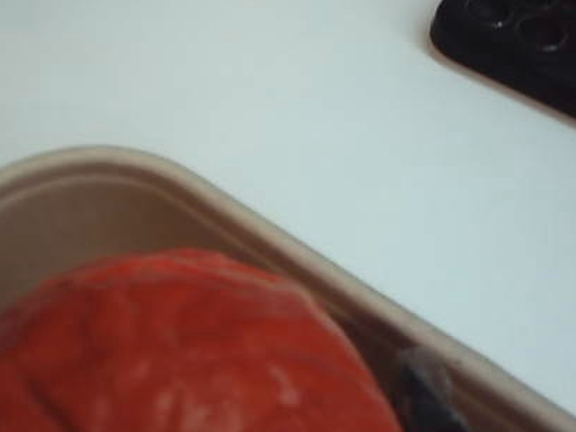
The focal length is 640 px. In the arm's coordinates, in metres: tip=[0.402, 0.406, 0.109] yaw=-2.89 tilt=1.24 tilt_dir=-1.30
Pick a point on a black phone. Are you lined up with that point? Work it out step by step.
Black phone: pixel (561, 13)
Spot straight below the gripper: (168, 380)
Gap right in the picture ≈ 0.115 m
Gap up in the picture ≈ 0.137 m
Picture right, in the arm's axes = (cos(yaw), sin(yaw)) = (cos(-2.89), sin(-2.89)) = (-0.969, -0.249)
Picture up, in the arm's axes = (-sin(yaw), cos(yaw)) = (0.249, -0.969)
Move = gap right × picture right + gap up × picture up = 0.115 × (-0.969, -0.249) + 0.137 × (0.249, -0.969) = (-0.077, -0.161) m
New position = tip + move = (0.402, 0.406) + (-0.077, -0.161) = (0.325, 0.245) m
Length of the move = √((-0.077)² + (-0.161)²) = 0.178 m
Lined up (within 0.02 m)? 0.178 ≥ 0.02, so no
